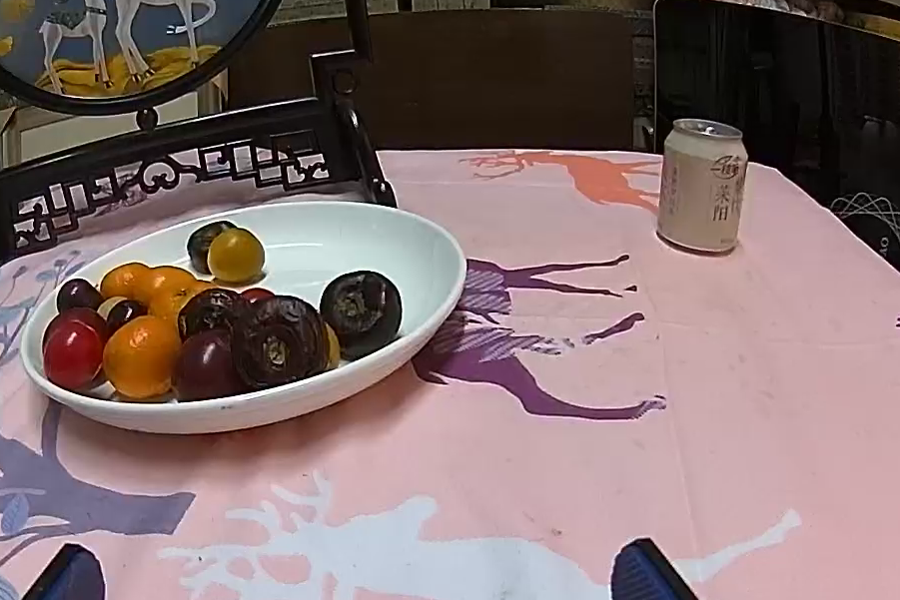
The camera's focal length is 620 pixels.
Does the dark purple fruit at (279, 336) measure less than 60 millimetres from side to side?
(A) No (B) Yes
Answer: B
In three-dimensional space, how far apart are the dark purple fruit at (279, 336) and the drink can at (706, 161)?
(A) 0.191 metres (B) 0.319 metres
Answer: B
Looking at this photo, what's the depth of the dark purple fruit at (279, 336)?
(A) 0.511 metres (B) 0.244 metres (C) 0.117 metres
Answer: B
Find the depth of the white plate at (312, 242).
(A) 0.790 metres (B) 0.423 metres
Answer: B
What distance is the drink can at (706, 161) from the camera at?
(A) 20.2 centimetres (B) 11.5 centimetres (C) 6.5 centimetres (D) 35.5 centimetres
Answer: D
